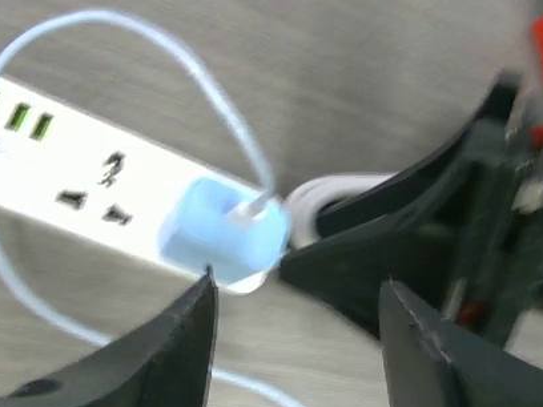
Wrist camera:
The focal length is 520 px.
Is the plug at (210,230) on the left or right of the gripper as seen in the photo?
Left for the plug at (210,230).
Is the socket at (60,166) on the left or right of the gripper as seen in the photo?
Left for the socket at (60,166).
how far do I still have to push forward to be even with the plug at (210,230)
Roughly 1.8 in ahead of the tips.
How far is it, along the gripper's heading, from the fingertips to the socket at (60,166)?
3.2 in ahead.
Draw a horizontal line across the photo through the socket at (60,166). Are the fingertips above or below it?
The fingertips appear below the socket at (60,166) in the photo.
